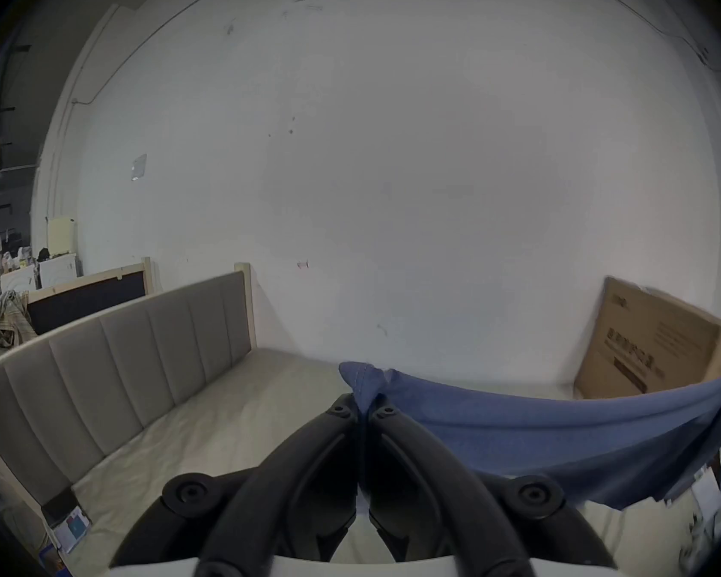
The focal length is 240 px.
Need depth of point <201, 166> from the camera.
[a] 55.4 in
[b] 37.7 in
[b] 37.7 in
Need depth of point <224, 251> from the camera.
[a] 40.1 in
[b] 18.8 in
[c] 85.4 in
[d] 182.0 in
[a] 40.1 in
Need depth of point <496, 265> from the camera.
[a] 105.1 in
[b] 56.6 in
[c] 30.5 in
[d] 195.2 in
[c] 30.5 in
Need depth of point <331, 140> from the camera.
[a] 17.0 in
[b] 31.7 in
[b] 31.7 in
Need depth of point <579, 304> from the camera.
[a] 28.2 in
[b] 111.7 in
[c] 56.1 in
[a] 28.2 in
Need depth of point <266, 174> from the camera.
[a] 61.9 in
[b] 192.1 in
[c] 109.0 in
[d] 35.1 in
[d] 35.1 in
